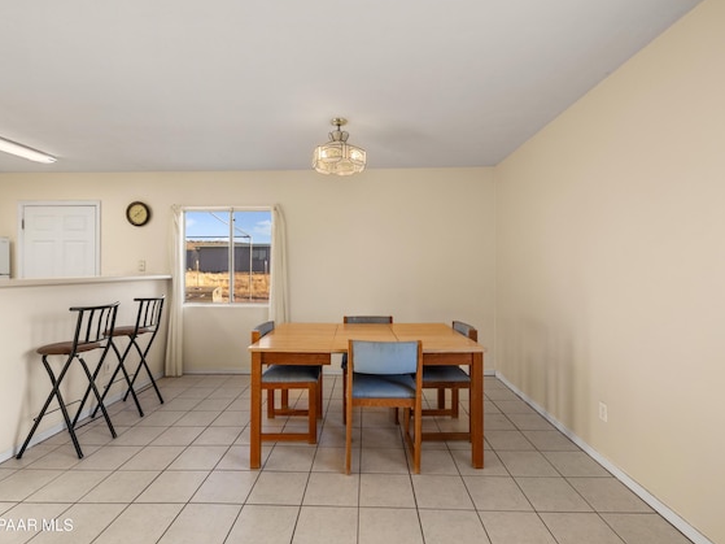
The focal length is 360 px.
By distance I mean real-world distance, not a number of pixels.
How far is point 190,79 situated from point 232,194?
2.21 m

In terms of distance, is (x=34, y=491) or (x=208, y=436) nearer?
(x=34, y=491)

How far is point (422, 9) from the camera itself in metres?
1.74

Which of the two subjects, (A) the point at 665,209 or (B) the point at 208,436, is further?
(B) the point at 208,436

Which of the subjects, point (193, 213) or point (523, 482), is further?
point (193, 213)

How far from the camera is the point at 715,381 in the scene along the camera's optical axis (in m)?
1.63

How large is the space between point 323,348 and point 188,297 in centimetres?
296

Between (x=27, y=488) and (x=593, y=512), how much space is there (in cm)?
329

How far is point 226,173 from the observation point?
4496mm

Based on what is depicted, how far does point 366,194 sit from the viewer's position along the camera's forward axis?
443 centimetres

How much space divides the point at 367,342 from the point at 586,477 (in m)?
1.64

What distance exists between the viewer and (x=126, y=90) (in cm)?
248

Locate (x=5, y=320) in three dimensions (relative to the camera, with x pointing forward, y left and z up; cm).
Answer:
(241, 244, -33)

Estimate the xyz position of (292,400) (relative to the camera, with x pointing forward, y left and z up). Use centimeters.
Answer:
(365, 72, -132)

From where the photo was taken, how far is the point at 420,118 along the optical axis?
2974mm

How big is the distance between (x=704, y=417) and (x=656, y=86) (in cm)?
172

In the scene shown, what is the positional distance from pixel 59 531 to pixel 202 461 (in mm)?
792

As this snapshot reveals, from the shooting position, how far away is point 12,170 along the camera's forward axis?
4405 mm

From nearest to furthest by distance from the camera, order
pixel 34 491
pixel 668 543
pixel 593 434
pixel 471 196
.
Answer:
pixel 668 543
pixel 34 491
pixel 593 434
pixel 471 196

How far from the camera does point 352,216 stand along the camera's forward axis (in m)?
4.44

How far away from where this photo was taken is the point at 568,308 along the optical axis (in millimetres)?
2780

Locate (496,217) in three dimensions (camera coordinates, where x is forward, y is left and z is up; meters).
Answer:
(4.36, -1.63, 0.67)

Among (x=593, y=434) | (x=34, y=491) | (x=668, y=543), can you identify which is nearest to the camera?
(x=668, y=543)
